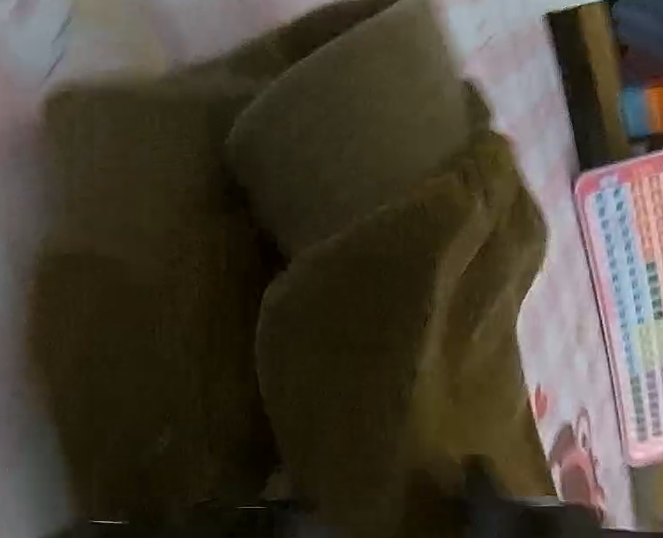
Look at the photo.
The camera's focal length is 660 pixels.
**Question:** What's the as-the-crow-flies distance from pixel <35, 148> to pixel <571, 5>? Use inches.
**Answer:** 18.3 inches.

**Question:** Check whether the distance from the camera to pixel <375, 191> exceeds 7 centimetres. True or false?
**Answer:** True.

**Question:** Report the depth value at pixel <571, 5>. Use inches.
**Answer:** 18.6 inches.

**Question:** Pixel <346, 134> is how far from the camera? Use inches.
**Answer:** 5.5 inches.

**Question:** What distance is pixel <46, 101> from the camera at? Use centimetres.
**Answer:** 13.2 centimetres.

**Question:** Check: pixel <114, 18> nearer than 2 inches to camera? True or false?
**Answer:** False.

